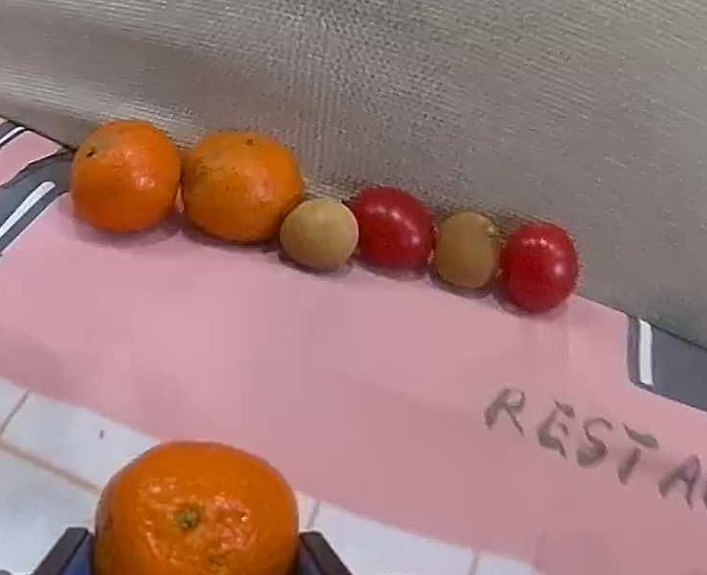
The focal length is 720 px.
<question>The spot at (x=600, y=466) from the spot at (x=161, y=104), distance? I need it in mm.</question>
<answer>213 mm</answer>
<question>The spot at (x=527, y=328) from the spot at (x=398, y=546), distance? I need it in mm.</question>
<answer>98 mm</answer>
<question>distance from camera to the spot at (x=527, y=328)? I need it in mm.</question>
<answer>251 mm</answer>
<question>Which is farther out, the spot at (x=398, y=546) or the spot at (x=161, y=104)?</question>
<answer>The spot at (x=161, y=104)</answer>
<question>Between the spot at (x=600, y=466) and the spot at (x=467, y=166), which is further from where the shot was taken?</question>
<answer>The spot at (x=467, y=166)</answer>
